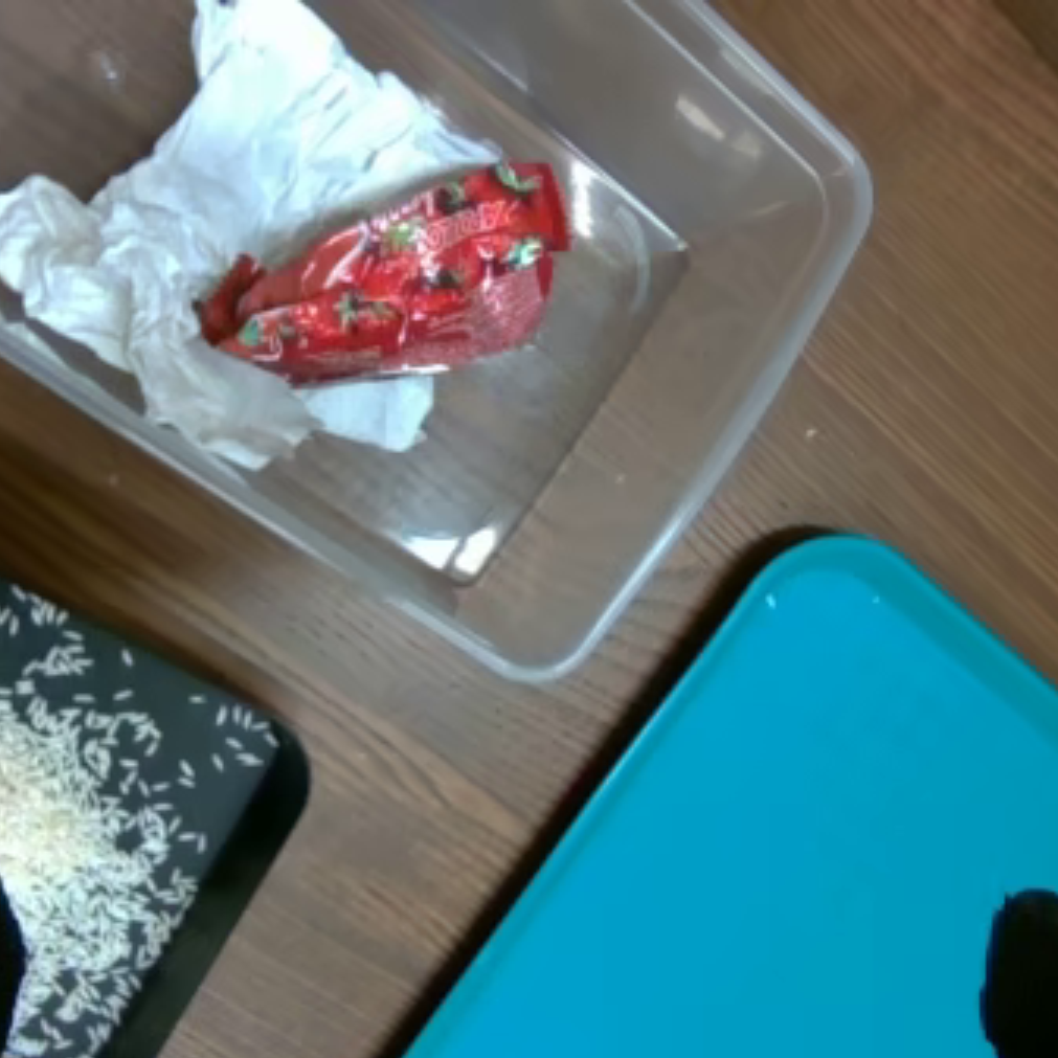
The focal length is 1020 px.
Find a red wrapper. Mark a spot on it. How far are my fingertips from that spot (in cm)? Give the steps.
Where the fingertips would meet: pixel (498, 929), depth ≈ 9.5 cm
Red wrapper: pixel (415, 293), depth ≈ 30.8 cm
Forward = object depth - fingertip depth = 30.8 - 9.5 = 21.3 cm
Right of the fingertips ≈ -2.7 cm
Down from the fingertips ≈ -11.7 cm
Straight-line distance = sqrt(forward^2 + right^2 + down^2) = sqrt(21.3^2 + (-2.7)^2 + (-11.7)^2) = 24.5 cm
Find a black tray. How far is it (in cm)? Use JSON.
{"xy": [240, 805], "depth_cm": 36.9}
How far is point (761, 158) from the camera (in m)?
0.307
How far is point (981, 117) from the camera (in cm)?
41.3
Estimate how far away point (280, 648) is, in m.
0.369
